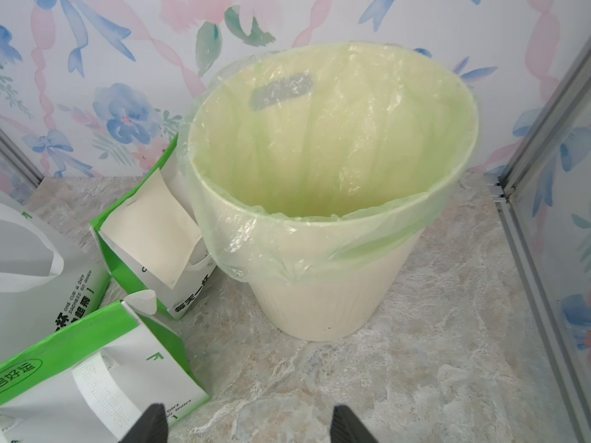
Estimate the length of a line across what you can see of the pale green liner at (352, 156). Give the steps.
Real size ≈ 23.7 cm
Opposite edges: (188, 186), (477, 134)
Size in the image = sqrt((477 - 188)^2 + (186 - 134)^2) = 294 px
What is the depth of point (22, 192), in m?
0.829
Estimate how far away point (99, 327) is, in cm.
23.0
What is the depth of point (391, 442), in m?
0.375
